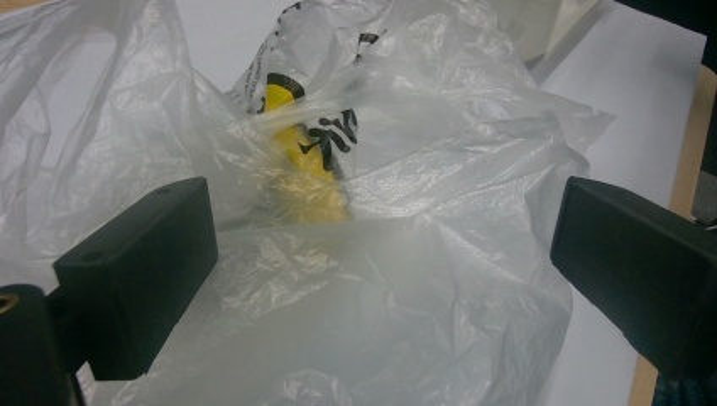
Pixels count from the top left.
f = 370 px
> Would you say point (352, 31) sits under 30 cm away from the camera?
Yes.
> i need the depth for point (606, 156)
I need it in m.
I'd say 0.315 m.
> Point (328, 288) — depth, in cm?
The depth is 10.6 cm.
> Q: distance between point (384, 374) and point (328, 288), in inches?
That's roughly 1.2 in.
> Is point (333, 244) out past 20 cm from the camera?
No.
